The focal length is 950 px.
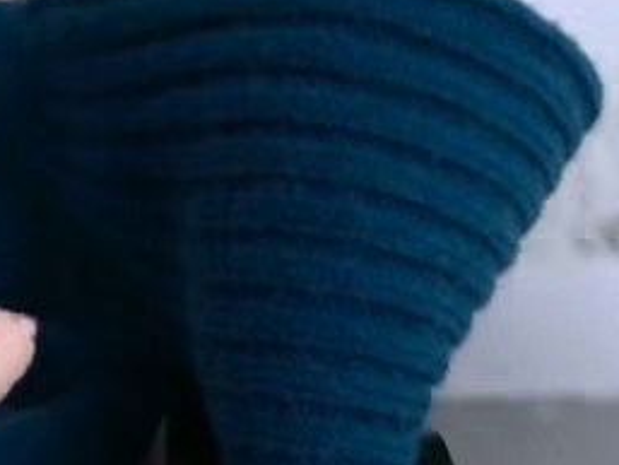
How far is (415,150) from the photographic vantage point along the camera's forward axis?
63 mm

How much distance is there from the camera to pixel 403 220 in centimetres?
6.3

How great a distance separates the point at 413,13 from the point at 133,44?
0.020m

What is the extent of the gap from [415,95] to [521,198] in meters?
0.012

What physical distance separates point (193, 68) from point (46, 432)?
0.056m

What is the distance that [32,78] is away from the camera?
7.9cm

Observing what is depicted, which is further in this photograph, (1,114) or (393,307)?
(1,114)

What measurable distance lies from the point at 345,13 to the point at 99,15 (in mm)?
19

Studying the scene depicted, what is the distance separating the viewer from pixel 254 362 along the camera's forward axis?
0.064 meters

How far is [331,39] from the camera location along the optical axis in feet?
0.207

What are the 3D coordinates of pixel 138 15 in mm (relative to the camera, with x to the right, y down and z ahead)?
(-12, -15, 68)

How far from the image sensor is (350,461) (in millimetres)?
63

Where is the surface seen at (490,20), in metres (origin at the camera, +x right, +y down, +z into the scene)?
(0.012, -0.014, 0.066)

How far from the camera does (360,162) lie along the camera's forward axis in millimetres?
63

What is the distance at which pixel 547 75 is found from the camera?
6.9cm

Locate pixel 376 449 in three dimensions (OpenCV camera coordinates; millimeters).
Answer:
(4, 15, 63)

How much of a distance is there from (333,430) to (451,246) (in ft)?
0.048

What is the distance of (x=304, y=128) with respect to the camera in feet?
0.206

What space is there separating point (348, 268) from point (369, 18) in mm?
16
